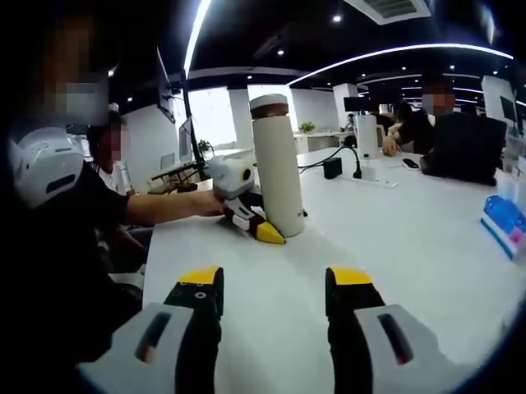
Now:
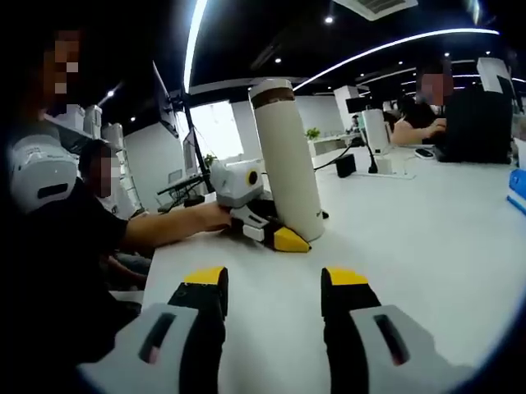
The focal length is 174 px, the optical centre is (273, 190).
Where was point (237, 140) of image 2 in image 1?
[231, 127]
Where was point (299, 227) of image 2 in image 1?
[281, 225]
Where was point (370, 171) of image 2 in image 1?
[354, 175]
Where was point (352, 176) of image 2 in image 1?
[338, 178]
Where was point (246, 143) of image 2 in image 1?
[240, 131]
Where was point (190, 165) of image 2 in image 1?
[185, 152]
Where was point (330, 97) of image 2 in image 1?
[329, 93]
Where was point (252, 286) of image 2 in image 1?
[241, 270]
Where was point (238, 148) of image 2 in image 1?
[232, 136]
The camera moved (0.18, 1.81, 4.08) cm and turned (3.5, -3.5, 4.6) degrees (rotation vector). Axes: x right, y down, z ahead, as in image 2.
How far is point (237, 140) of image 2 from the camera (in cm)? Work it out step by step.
Same point in image 1: (231, 127)
Lens distortion: too large to triangulate
Depth ≈ 482.3 cm
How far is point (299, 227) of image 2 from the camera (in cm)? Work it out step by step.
Same point in image 1: (281, 225)
Lens distortion: small
With the camera's turn undone = (281, 225) rotated by (-3.5, 3.5, -4.6) degrees = (295, 235)
Disparity in y = 235 - 227 = 8 px, too small to triangulate
Depth ≈ 23.0 cm
